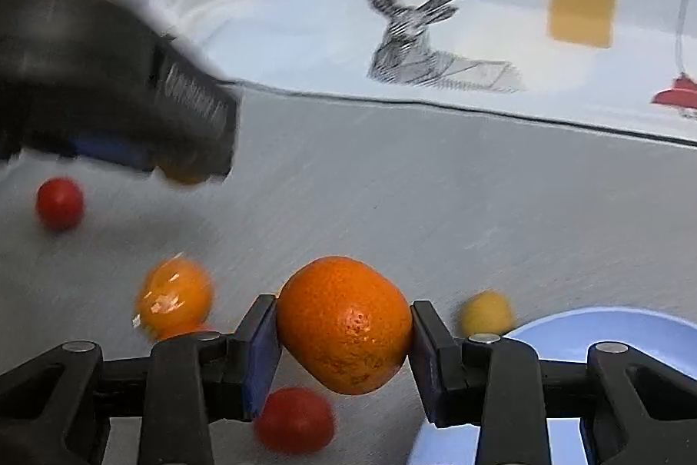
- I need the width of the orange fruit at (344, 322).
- 3.2 cm
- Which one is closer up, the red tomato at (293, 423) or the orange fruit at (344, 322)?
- the orange fruit
